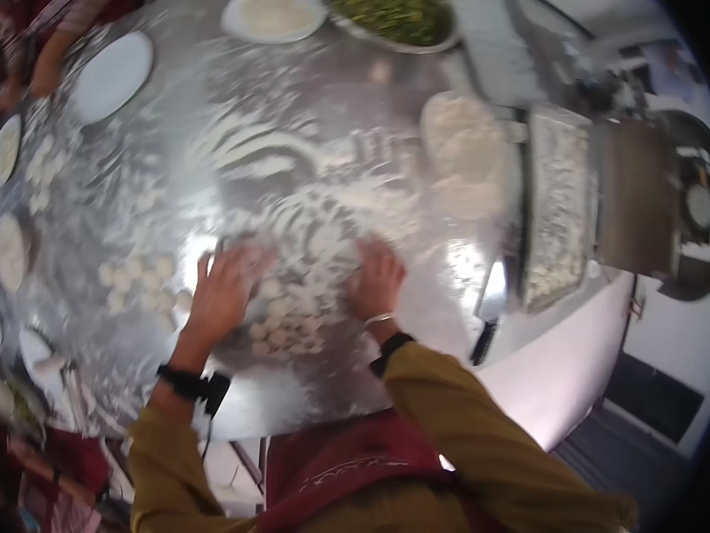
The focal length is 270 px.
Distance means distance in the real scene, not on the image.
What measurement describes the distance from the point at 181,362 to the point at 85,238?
32.7 cm

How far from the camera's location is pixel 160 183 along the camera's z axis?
349 millimetres

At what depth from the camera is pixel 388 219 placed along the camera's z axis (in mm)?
457

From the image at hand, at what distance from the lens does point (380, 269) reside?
0.436 metres

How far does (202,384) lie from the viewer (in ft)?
1.011

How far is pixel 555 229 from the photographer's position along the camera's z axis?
1.903ft

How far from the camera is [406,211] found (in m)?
0.461

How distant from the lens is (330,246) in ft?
1.449

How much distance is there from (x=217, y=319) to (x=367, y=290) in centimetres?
23.3

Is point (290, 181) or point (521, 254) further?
point (521, 254)

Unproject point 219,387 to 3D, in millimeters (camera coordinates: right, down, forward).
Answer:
(-187, 174, 323)

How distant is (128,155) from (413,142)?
51.3cm

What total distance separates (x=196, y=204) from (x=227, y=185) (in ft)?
0.198

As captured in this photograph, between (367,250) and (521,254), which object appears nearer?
(367,250)

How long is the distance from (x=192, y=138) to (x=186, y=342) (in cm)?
32.0

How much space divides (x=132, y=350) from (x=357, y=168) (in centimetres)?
55.3

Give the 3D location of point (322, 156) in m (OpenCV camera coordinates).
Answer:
(-0.049, -0.175, 0.409)

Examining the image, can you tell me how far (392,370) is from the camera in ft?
1.131

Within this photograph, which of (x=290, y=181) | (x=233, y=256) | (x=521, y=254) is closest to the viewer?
(x=233, y=256)

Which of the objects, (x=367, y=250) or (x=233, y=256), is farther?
(x=367, y=250)

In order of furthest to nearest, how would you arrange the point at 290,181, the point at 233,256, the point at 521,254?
the point at 521,254 > the point at 290,181 > the point at 233,256

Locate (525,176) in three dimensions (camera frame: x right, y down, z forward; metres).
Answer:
(0.408, -0.204, 0.526)

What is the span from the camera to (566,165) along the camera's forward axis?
0.525 metres
